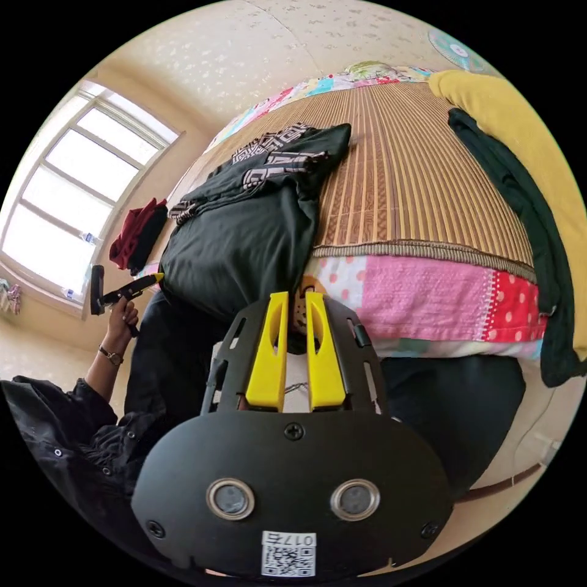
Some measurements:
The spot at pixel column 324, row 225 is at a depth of 8.3 in.
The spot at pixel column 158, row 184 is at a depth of 47.3 in.
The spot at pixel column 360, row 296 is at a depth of 6.8 in.
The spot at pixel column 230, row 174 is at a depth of 14.5 in.
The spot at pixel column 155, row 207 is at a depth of 24.7 in.
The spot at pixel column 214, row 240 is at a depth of 12.9 in.
